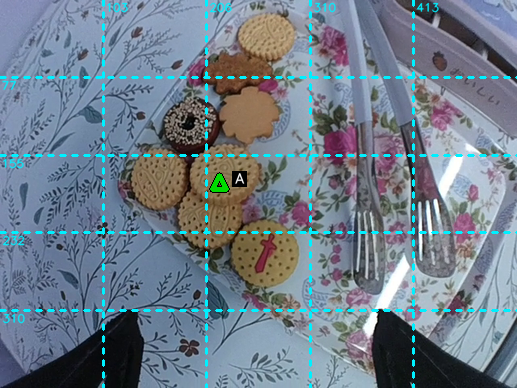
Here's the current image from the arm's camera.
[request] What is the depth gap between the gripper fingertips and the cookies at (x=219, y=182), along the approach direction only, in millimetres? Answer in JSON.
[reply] {"answer_mm": 105}
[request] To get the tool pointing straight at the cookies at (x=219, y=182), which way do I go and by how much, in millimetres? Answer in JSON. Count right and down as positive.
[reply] {"right_mm": -25, "down_mm": -13}
